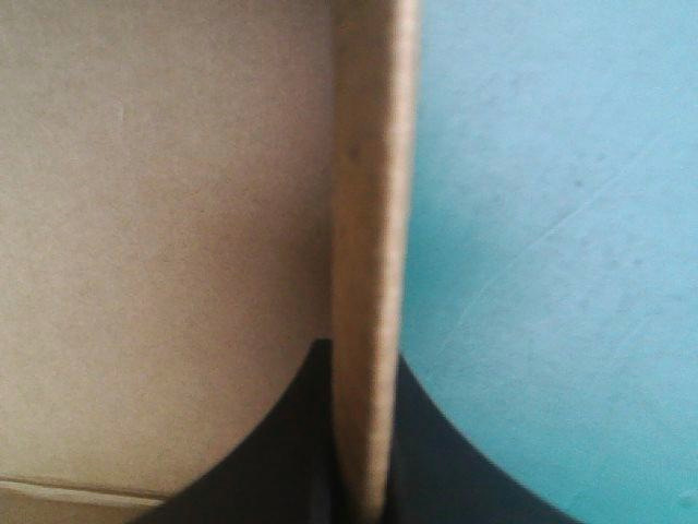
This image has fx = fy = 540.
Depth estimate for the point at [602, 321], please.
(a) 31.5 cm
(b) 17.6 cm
b
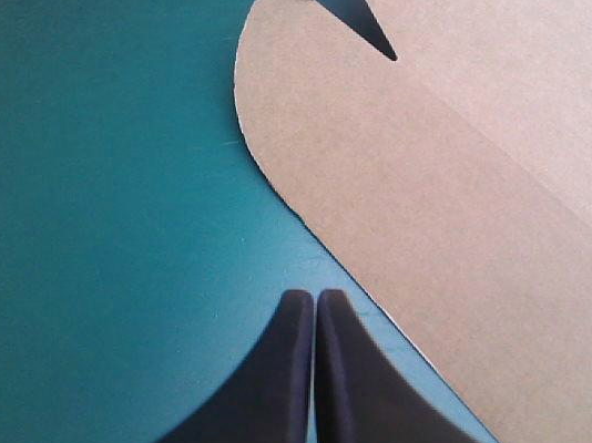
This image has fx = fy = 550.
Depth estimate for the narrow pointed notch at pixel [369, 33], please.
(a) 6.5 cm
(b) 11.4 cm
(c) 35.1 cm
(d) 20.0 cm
c
